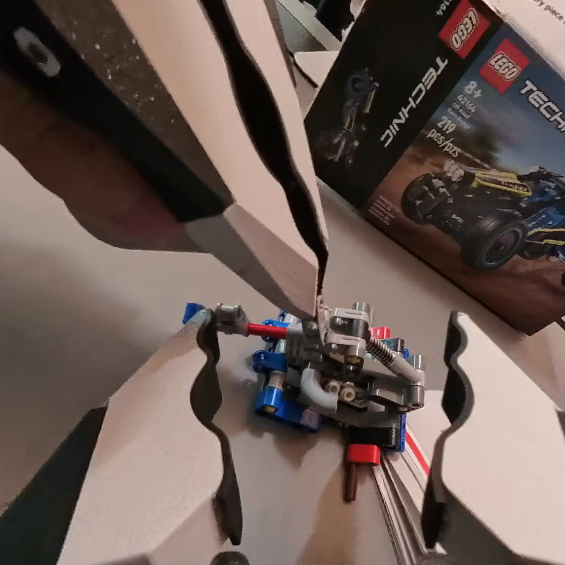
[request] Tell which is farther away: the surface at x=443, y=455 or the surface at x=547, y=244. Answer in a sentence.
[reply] The surface at x=547, y=244 is further away.
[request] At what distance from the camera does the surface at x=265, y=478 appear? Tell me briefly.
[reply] 15.1cm from the camera.
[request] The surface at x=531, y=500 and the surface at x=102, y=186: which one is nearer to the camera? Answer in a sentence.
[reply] The surface at x=531, y=500 is closer.
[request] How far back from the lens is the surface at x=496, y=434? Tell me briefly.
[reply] Maybe 7.2cm.
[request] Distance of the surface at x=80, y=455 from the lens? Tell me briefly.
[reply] Approximately 7.8cm.
